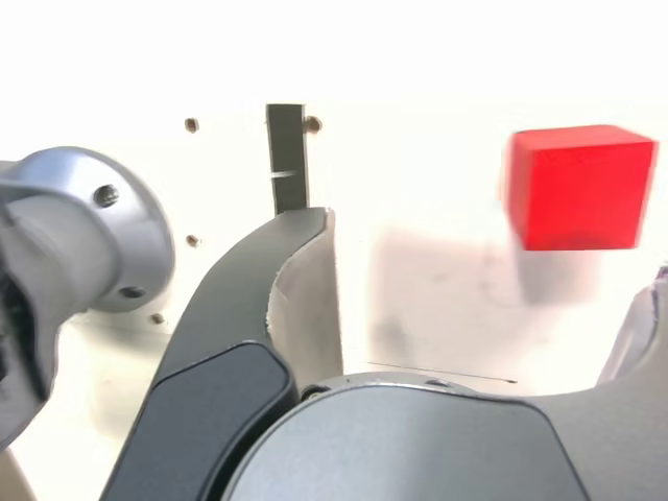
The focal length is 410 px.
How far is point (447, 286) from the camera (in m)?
0.220
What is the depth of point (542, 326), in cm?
21.9
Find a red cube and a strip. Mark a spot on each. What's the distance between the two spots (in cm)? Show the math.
Red cube: pixel (577, 186), depth ≈ 14.7 cm
Strip: pixel (284, 157), depth ≈ 20.7 cm
Offset across the image ≈ 11.6 cm
Depth offset = 20.7 − 14.7 = 6.0 cm
Total distance = √(offset across the image² + depth offset²) = √(11.6² + 6.0²) = 13.1 cm
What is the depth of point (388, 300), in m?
0.231
